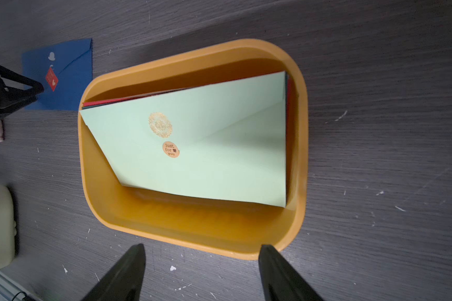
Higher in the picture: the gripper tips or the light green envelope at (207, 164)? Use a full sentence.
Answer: In the picture, the light green envelope at (207, 164) appears higher than the gripper tips.
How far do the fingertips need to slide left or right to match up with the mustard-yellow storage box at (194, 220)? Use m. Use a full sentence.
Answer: Measured sideways from the fingers, the position of the mustard-yellow storage box at (194, 220) is 0.016 meters left.
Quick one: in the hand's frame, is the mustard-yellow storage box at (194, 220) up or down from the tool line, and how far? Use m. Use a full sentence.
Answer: The TCP, moving up or down in the tool frame to center on the mustard-yellow storage box at (194, 220), needs to go 0.062 meters down.
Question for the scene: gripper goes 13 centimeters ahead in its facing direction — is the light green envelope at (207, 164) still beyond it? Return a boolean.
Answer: false
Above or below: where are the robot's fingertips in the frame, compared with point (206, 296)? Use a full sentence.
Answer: In the frame, the robot's fingertips are above point (206, 296).
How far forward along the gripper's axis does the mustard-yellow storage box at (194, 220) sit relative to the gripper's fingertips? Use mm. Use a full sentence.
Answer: Counting only the direction the gripper points, the mustard-yellow storage box at (194, 220) is ahead of the jaw tips by 81 millimeters.
